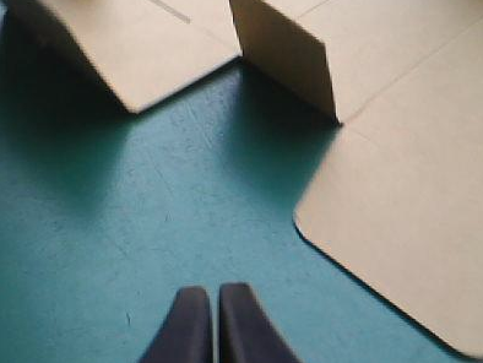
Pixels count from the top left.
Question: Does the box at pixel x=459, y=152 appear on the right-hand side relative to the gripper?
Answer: yes

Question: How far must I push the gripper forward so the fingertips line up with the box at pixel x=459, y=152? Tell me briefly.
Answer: Estimated 284 millimeters.

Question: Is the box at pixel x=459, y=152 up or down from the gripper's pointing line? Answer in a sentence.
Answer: It's down.

